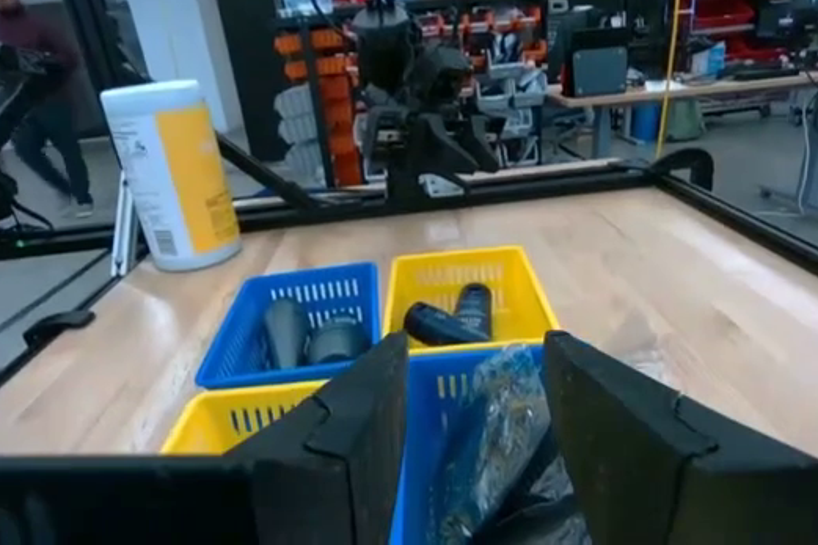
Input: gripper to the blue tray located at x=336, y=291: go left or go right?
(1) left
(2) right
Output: (1) left
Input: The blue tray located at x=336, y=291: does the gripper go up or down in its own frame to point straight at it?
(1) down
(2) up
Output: (1) down
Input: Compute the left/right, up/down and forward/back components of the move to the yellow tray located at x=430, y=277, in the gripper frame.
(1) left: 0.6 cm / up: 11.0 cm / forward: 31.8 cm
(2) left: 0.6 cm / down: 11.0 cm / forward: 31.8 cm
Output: (2) left: 0.6 cm / down: 11.0 cm / forward: 31.8 cm
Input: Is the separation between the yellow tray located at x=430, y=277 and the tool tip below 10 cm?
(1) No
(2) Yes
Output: (1) No
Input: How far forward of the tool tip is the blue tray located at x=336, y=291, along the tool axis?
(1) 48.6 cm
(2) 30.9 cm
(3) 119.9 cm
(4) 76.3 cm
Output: (2) 30.9 cm
